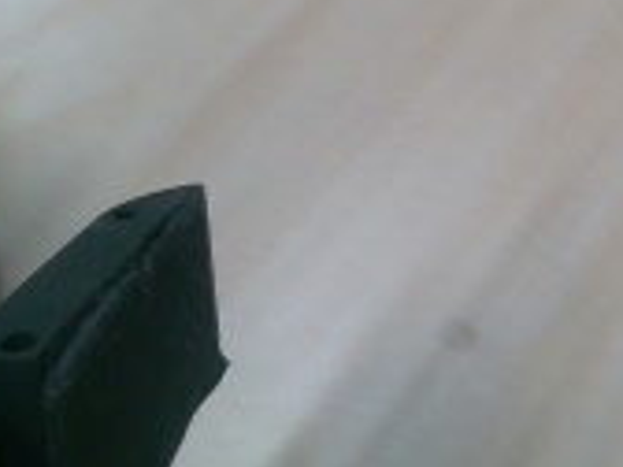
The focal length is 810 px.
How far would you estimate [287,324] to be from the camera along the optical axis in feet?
0.496

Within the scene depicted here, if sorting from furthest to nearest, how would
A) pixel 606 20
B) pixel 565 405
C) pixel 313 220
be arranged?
pixel 606 20
pixel 313 220
pixel 565 405

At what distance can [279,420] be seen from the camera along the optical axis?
0.468ft

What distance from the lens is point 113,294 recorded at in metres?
0.076

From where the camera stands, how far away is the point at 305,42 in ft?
0.603

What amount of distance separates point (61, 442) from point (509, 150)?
12.2 cm

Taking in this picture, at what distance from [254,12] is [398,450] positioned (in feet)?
0.344

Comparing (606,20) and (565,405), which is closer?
(565,405)

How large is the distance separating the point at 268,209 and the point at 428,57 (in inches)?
2.07

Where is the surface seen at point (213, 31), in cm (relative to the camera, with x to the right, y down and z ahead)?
(-2.2, -4.6, 18.6)

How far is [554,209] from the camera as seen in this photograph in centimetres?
16.0

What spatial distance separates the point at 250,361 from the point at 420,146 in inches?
2.23

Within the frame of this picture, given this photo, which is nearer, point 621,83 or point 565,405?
point 565,405

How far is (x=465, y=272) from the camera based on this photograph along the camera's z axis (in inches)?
6.06

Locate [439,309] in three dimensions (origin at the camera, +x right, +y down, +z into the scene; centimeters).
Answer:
(2.4, 1.4, 15.1)

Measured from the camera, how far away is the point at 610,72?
17.6 centimetres

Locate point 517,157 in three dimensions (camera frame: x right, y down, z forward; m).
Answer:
(0.044, -0.016, 0.166)

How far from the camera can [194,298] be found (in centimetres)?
9.0

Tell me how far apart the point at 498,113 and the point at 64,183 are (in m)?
0.090

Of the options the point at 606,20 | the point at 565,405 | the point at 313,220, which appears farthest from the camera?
the point at 606,20

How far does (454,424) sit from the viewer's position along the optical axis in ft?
0.460

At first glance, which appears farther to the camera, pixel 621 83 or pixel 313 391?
pixel 621 83

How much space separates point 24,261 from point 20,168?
0.069ft
